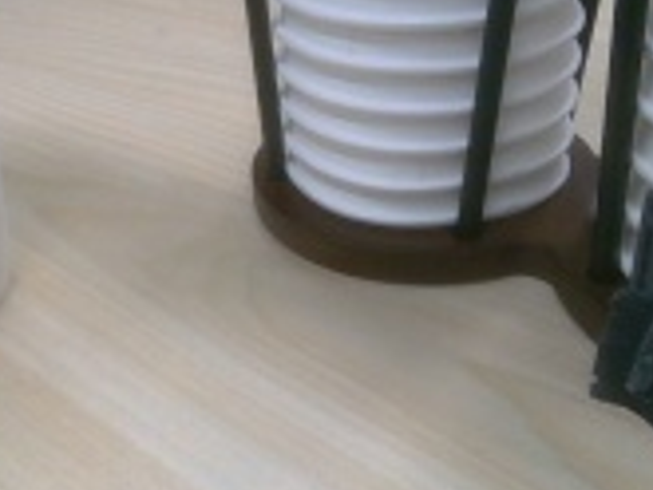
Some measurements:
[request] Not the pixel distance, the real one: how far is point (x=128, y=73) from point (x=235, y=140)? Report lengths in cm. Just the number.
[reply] 9.2
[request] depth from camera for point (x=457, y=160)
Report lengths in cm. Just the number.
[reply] 23.2
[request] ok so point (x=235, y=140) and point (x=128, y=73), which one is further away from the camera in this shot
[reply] point (x=128, y=73)
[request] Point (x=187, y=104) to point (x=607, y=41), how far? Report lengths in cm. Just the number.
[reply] 18.6
